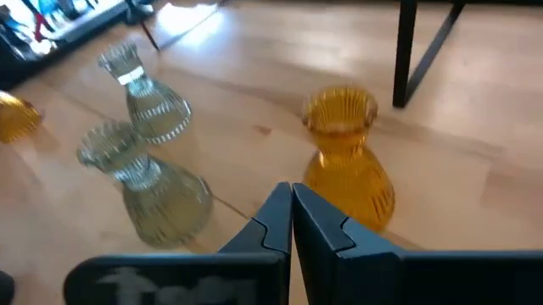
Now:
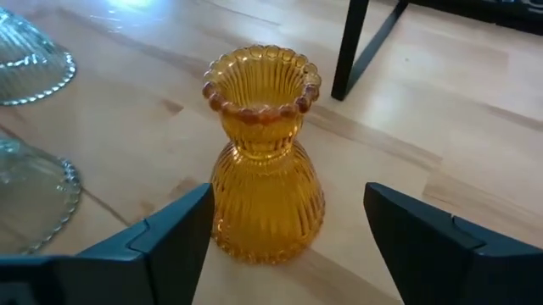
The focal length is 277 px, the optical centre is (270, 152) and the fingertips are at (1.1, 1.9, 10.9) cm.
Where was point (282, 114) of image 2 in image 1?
[354, 130]
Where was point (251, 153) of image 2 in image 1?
[334, 159]
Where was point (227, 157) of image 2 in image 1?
[316, 162]
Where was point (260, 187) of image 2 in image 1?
[342, 183]
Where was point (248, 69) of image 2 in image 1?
[327, 102]
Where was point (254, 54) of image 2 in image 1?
[331, 93]
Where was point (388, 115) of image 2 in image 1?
[449, 117]
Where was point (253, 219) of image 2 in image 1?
[339, 207]
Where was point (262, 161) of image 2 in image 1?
[342, 164]
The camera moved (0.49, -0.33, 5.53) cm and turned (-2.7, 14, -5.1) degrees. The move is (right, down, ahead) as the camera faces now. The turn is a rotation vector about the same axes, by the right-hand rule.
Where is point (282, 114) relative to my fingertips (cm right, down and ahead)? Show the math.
In image 1: (354, 130)
Lens distortion: small
With the camera's turn undone = (354, 130) rotated by (2.7, -14, 5.1) degrees = (286, 122)
Disparity in y = 122 - 114 = 8 px, too small to triangulate
Estimated depth ≈ 9.0 cm
Right of the camera = (x - centre x) · depth / focal length = (282 - 270) · 9.0 / 277 = 0.4 cm
Down from the camera = (y - centre y) · depth / focal length = (114 - 152) · 9.0 / 277 = -1.2 cm
From the fingertips = (right, down, depth) - fingertips = (0.4, -1.2, 9.0) - (1.1, 1.9, 10.9) = (-0.7, -3.1, -1.9) cm
If I closed now, would that point be between the fingertips? no
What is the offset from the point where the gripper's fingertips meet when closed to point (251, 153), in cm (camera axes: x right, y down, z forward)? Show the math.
In image 1: (334, 159)
Lens distortion: small
With the camera's turn undone = (334, 159) rotated by (2.7, -14, 5.1) degrees = (265, 148)
Disparity in x = 265 - 251 = 14 px
Pixels from centre = 265 - 270 = -5 px
Depth = (focal length · move right - pixels from centre · move ahead) / disparity = (277 · 0.49 - (-5) · 5.53) / 14 = (135.73 - (-27.65)) / 14 = 163.38 / 14 = 11.7 cm
Right of the camera = (x - centre x) · depth / focal length = (251 - 270) · 11.7 / 277 = -0.8 cm
Down from the camera = (y - centre y) · depth / focal length = (153 - 152) · 11.7 / 277 = 0.0 cm
From the fingertips = (right, down, depth) - fingertips = (-0.8, 0.0, 11.7) - (1.1, 1.9, 10.9) = (-1.9, -1.9, 0.8) cm
If I closed now, would that point be between the fingertips? maybe
